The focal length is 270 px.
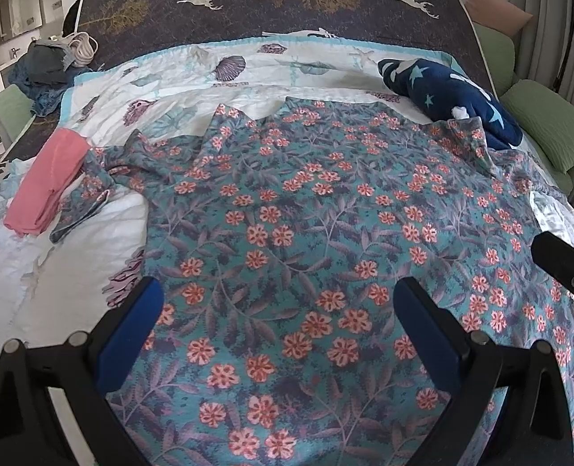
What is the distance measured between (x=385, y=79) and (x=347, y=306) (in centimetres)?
61.2

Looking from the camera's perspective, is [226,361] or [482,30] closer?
[226,361]

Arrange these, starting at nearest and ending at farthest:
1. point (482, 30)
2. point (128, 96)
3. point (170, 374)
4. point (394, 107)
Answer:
1. point (170, 374)
2. point (394, 107)
3. point (128, 96)
4. point (482, 30)

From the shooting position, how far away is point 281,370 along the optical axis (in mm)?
156

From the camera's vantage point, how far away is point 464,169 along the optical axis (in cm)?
30.8

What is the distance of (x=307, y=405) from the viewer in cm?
14.0

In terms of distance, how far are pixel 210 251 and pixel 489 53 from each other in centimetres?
143.6

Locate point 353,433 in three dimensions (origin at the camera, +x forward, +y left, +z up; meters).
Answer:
(0.128, -0.040, -0.121)

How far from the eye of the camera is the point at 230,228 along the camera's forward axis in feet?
0.757

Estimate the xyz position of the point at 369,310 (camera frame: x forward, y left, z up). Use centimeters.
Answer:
(18.3, -5.9, -5.6)

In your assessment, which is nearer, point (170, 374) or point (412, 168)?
point (170, 374)

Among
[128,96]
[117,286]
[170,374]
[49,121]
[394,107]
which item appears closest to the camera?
[170,374]

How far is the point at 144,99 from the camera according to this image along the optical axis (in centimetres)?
55.4

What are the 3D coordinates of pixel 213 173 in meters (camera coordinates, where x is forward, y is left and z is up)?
(0.283, 0.079, 0.063)

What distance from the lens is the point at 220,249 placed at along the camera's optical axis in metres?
0.219

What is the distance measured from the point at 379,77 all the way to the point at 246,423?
870mm

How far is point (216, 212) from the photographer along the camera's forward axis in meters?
0.240

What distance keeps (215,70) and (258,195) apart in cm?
64.1

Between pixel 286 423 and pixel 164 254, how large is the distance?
15.9 cm

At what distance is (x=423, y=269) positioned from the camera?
207 mm

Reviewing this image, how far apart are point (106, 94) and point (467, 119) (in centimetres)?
94.2

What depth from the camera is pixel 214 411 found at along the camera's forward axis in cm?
13.6

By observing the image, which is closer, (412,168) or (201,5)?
(412,168)
